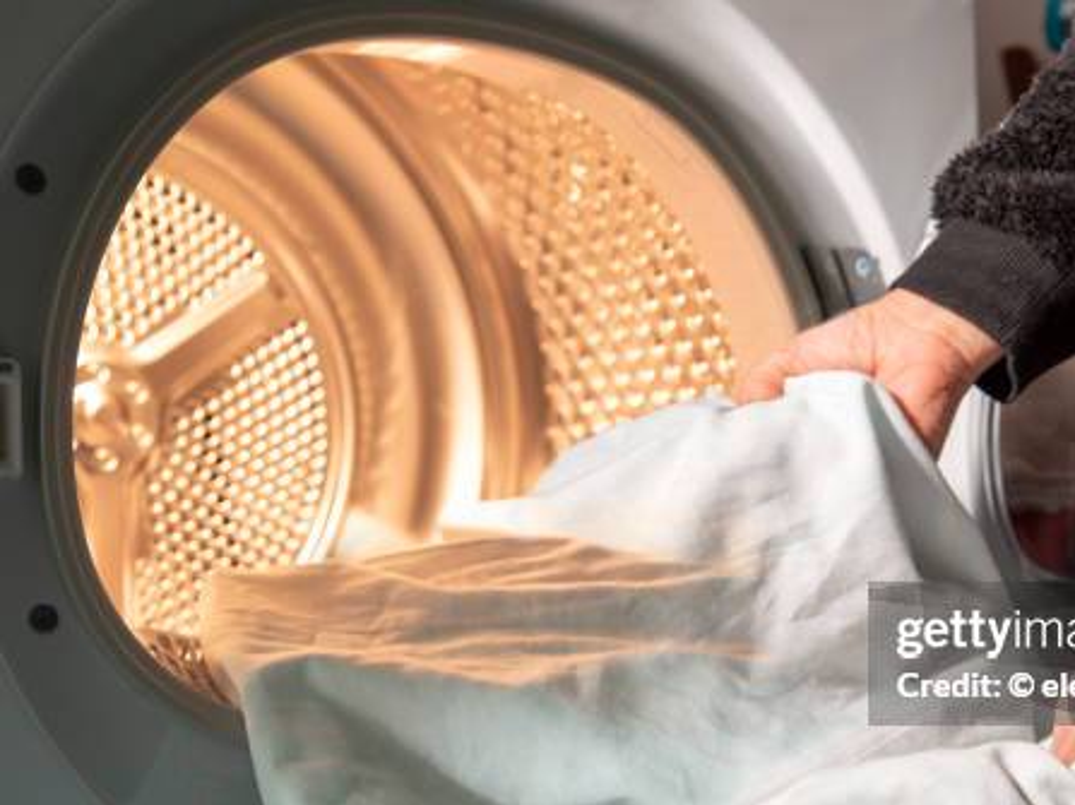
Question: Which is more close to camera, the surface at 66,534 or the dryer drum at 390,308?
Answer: the surface at 66,534

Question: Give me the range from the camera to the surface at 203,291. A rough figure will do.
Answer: It's roughly 135 centimetres from the lens.

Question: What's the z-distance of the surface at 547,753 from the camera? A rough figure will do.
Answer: Somewhere near 95 centimetres.

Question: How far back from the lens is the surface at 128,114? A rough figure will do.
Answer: Its depth is about 102 centimetres.

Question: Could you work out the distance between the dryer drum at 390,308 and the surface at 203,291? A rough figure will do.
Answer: Around 13 centimetres.

